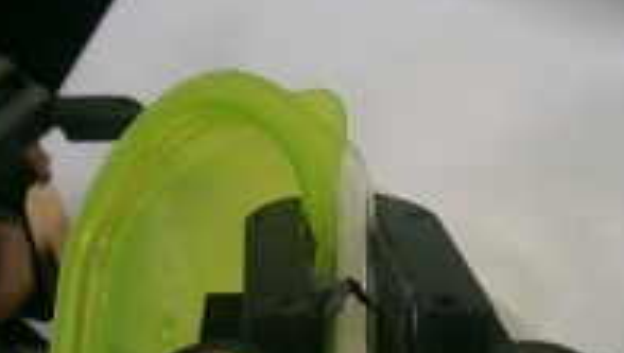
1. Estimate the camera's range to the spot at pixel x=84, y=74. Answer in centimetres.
45.3 cm.
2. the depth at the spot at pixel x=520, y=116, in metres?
0.194 m.
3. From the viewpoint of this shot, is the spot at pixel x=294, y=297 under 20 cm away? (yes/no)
Yes.
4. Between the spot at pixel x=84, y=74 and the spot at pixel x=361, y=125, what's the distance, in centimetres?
27.4 cm.
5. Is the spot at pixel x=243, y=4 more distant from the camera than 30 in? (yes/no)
No.
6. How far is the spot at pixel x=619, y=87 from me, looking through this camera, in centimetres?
17.7 cm.
